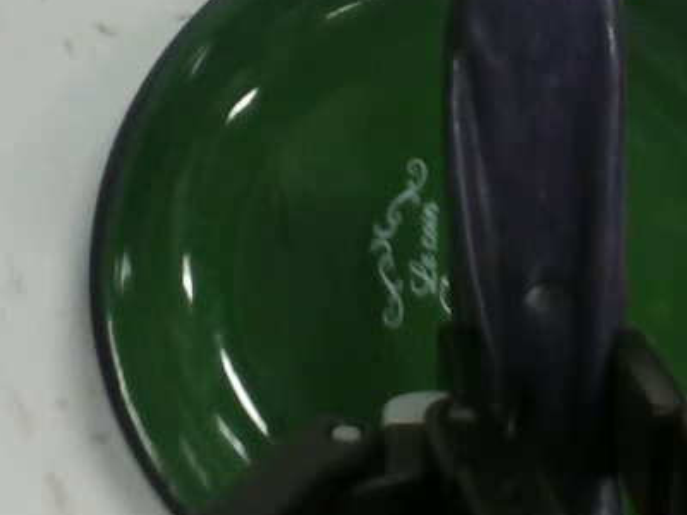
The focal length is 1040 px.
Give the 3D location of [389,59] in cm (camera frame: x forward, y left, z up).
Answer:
(32.6, -1.4, 6.3)

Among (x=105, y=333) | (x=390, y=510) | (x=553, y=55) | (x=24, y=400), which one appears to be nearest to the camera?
(x=390, y=510)

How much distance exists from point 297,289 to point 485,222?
0.513ft

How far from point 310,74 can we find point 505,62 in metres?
0.163

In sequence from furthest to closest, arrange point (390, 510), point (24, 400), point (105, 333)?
point (24, 400) > point (105, 333) > point (390, 510)

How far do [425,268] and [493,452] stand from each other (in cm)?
20.0

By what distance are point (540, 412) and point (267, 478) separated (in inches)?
2.59

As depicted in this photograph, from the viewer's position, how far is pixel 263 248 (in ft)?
1.069

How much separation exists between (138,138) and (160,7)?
5.6 cm

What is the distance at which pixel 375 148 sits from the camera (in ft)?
1.073

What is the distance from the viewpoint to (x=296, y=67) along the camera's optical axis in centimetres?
32.5

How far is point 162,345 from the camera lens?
12.34 inches

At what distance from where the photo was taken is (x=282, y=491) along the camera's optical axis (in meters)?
0.122

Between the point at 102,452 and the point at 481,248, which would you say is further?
the point at 102,452

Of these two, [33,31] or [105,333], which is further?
[33,31]

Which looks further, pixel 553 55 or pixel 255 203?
pixel 255 203

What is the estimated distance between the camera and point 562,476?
0.178m

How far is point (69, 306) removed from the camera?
0.332m

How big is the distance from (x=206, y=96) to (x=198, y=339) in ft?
0.244

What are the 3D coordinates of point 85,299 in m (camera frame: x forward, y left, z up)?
(0.332, 0.081, -0.013)

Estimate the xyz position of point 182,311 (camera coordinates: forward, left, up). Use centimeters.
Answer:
(31.9, 4.9, -1.6)

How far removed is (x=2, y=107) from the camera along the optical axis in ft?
1.115

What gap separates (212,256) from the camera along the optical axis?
0.323m
